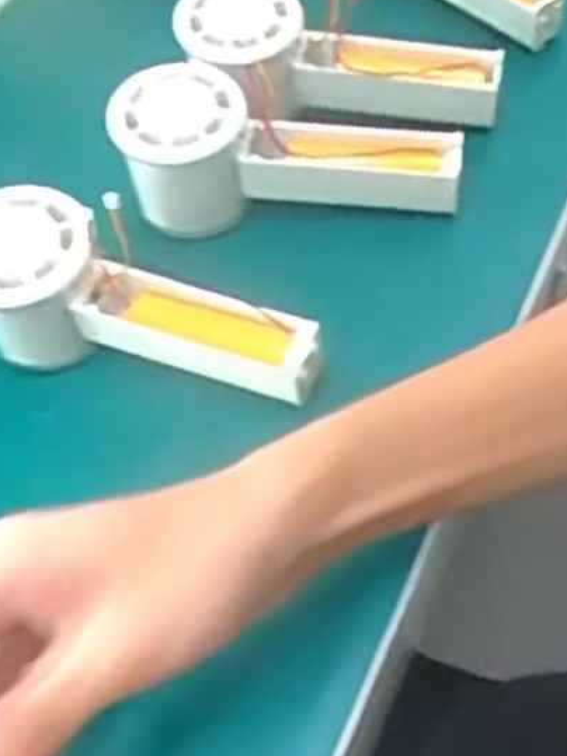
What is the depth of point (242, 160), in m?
0.458
